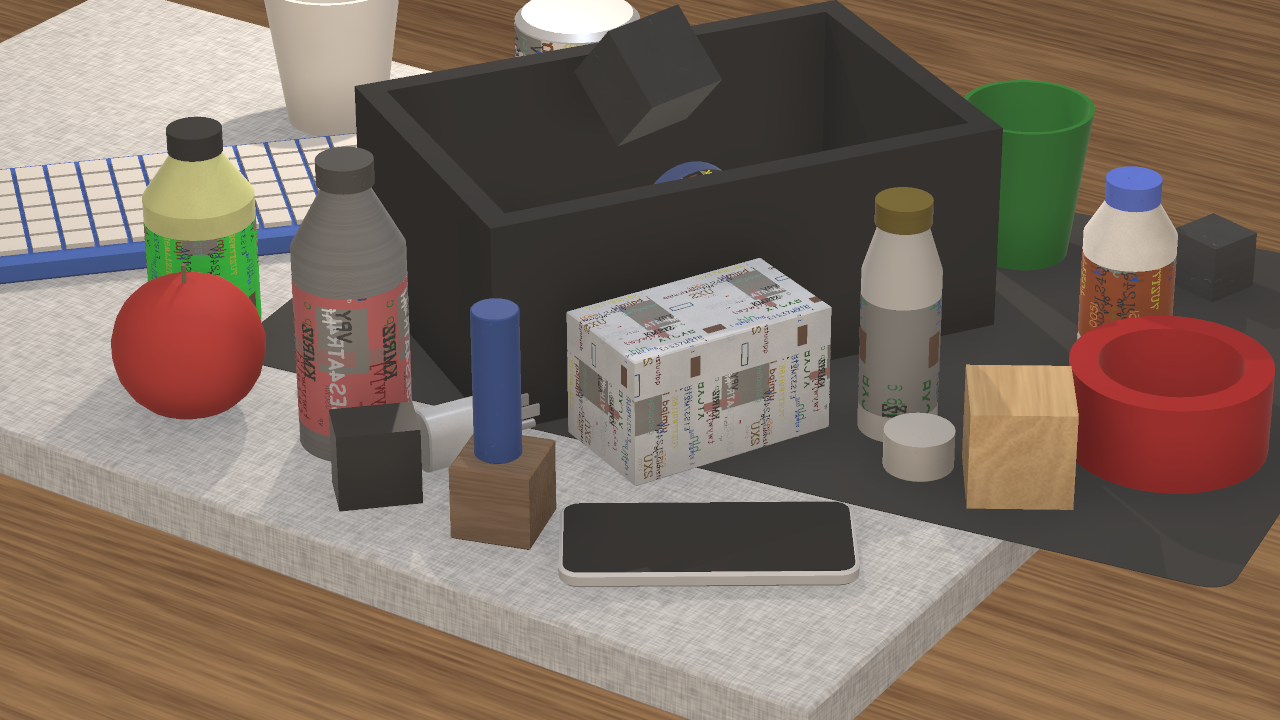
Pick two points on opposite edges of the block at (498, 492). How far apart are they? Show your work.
True size: about 5.6 cm
Endpoints: (449, 492), (555, 492)
Size in the image = 555 - 449 = 106 px
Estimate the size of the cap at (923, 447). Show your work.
True size: about 3.6 cm
Endpoints: (883, 447), (954, 447)
Size in the image = 954 - 883 = 71 px
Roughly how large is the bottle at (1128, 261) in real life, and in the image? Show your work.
True size: about 8.2 cm
Endpoints: (1125, 318), (1134, 166)
Size in the image = sqrt((1134 - 1125)^2 + (318 - 166)^2) = 152 px
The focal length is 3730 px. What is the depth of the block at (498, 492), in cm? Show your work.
Depth = focal length * true size / size in the image = 3730 * 5.6 / 106 = 197.1 cm
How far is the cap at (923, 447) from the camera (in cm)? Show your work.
Depth = focal length * true size / size in the image = 3730 * 3.6 / 71 = 189.1 cm
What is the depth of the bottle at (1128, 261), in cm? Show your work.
Depth = focal length * true size / size in the image = 3730 * 8.2 / 152 = 201.2 cm
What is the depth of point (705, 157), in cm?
217.6
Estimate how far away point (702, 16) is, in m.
4.260
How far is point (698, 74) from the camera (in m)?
2.070
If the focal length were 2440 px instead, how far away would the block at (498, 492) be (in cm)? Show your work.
Depth = focal length * true size / size in the image = 2440 * 5.6 / 106 = 128.9 cm
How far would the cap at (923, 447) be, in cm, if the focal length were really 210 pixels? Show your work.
Depth = focal length * true size / size in the image = 210 * 3.6 / 71 = 10.6 cm
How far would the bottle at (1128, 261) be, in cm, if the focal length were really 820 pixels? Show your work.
Depth = focal length * true size / size in the image = 820 * 8.2 / 152 = 44.2 cm
